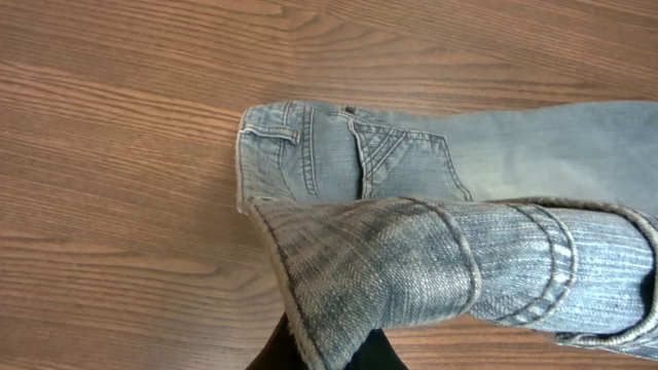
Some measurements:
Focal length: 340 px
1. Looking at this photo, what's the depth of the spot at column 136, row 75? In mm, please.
340 mm or so.
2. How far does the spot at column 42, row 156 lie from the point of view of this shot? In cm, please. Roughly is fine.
The spot at column 42, row 156 sits about 33 cm away.
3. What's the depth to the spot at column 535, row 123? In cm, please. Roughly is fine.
About 38 cm.
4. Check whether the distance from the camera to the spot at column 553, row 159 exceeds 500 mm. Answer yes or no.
No.
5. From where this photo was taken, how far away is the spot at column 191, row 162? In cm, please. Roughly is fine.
The depth is 34 cm.
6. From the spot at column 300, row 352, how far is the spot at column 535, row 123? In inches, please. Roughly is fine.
It comes to 16 in.
